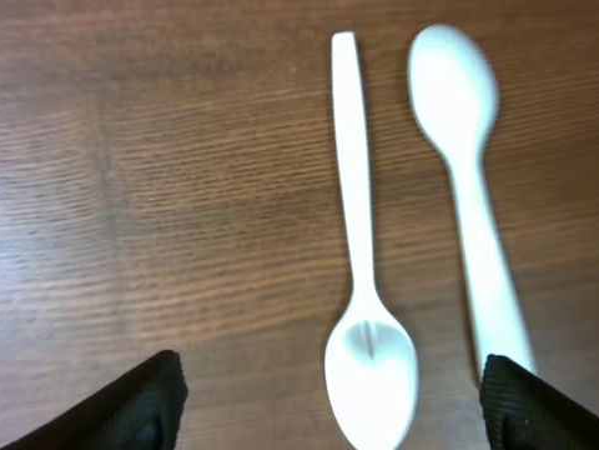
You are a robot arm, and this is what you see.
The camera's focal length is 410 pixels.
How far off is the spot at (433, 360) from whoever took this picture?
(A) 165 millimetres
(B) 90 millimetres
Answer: (A)
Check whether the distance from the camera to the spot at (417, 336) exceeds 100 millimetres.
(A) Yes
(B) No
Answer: (A)
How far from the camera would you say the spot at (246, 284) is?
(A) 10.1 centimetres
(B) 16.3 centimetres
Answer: (B)
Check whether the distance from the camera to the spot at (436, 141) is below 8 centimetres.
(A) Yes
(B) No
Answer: (B)
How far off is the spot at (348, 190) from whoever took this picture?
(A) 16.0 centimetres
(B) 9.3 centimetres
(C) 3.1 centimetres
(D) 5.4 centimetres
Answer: (A)
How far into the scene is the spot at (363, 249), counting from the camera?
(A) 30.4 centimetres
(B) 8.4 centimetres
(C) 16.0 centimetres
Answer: (C)
